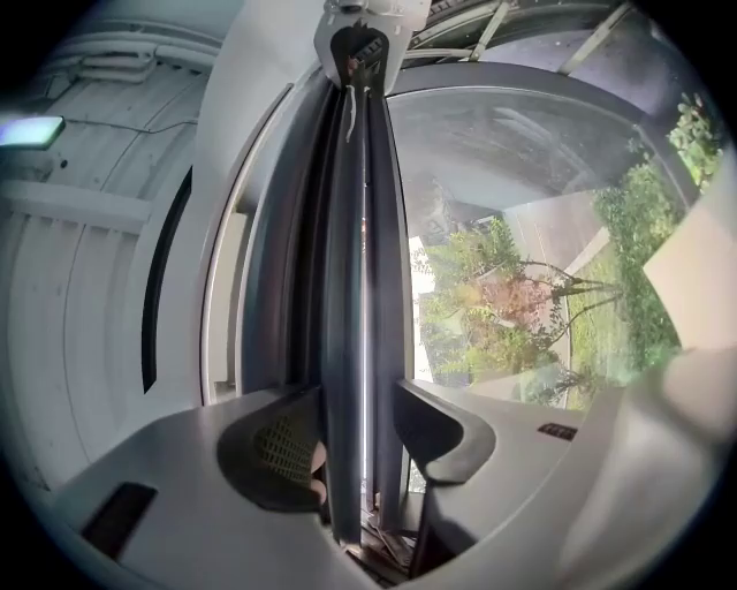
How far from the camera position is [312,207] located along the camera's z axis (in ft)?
0.364

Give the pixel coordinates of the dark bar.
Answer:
[346,232]
